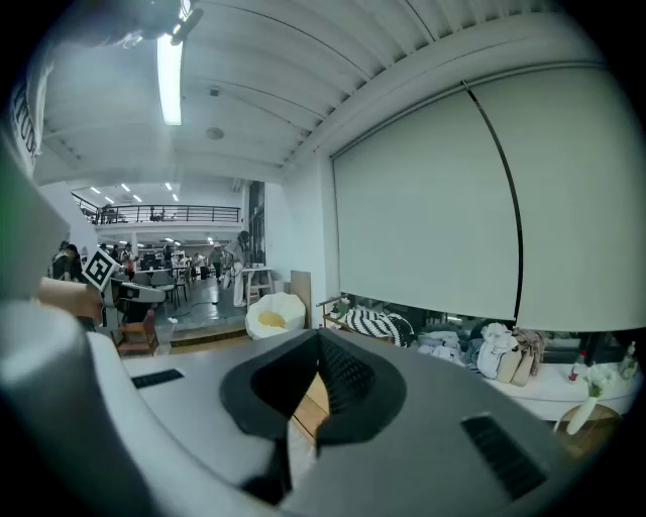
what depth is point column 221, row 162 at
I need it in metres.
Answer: 1.99
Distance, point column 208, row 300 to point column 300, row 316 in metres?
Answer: 2.48
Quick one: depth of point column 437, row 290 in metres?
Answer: 1.03
